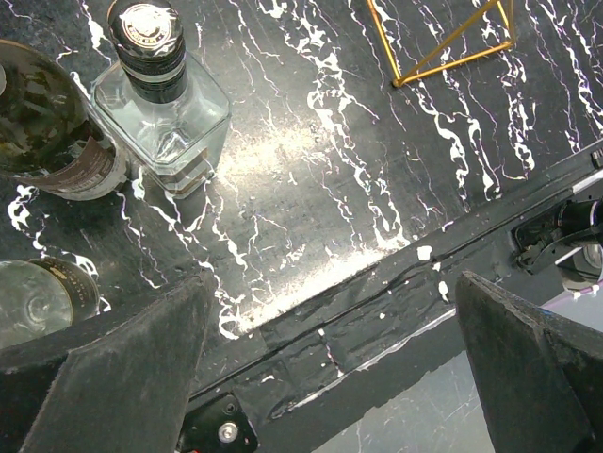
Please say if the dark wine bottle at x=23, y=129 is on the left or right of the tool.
Left.
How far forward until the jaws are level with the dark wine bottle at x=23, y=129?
98 millimeters in the pointing direction.
